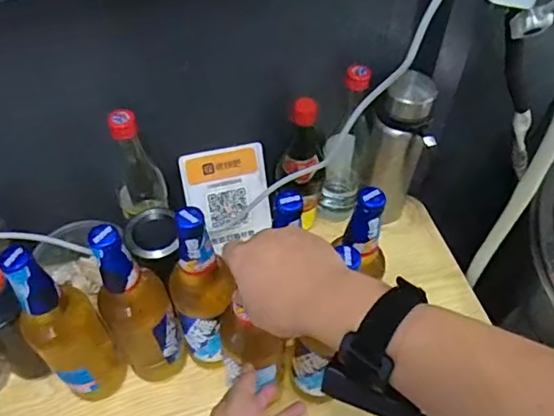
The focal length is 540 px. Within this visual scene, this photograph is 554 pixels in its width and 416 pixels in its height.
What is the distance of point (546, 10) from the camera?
20.96 inches

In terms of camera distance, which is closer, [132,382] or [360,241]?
[360,241]

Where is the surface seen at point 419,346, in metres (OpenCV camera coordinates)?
(0.084, 0.081, 0.319)

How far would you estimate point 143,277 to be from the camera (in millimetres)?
550

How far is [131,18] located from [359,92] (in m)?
0.289

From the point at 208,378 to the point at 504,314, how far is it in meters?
0.453

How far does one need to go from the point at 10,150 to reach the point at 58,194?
3.08 inches

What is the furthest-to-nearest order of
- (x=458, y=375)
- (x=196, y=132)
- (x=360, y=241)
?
(x=196, y=132)
(x=360, y=241)
(x=458, y=375)

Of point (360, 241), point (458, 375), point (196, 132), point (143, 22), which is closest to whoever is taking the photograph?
point (458, 375)

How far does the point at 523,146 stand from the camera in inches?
32.91

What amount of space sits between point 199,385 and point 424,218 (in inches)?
16.65

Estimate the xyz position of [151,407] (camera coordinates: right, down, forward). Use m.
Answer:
(-0.157, 0.249, 0.676)

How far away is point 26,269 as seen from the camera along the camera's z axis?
476 millimetres

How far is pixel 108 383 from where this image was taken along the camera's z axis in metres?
0.652

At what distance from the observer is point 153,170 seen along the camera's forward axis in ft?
2.224

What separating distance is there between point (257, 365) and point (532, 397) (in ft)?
1.045

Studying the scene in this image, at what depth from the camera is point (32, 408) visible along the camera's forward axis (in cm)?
66.4

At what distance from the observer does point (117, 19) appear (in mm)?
635

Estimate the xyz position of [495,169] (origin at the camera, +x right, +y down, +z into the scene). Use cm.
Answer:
(39.9, -7.0, 99.1)

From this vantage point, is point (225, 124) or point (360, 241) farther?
point (225, 124)

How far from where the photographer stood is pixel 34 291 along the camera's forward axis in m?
0.495

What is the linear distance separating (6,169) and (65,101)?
109 mm
